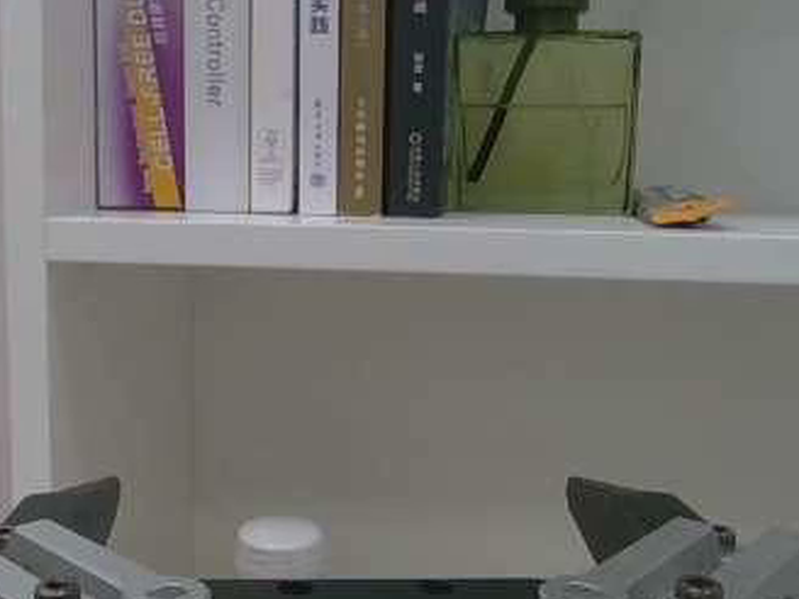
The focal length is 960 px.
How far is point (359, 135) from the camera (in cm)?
42.3
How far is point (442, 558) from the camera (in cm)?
63.6
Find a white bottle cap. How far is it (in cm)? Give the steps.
Pixel: (278, 549)
Opposite edges: (237, 547), (322, 547)
Span in the image = 322 - 237 = 85 px
True span ≈ 3.8 cm
Depth = focal length × true span / span in the image = 960 × 3.8 / 85 = 42.9 cm
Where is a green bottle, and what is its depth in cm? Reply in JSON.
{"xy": [544, 91], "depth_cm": 46.4}
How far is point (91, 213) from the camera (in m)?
0.444
